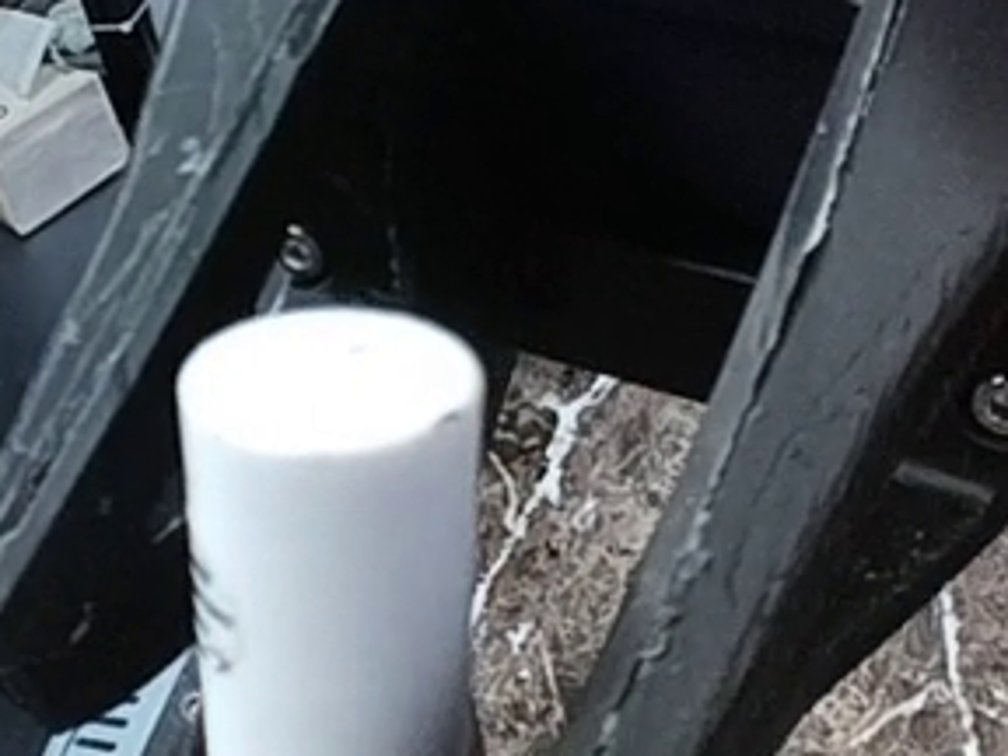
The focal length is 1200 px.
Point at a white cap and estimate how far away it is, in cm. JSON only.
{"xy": [330, 425], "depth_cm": 5.6}
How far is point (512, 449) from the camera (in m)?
0.491
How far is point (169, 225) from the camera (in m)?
0.085
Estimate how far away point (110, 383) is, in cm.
8.0
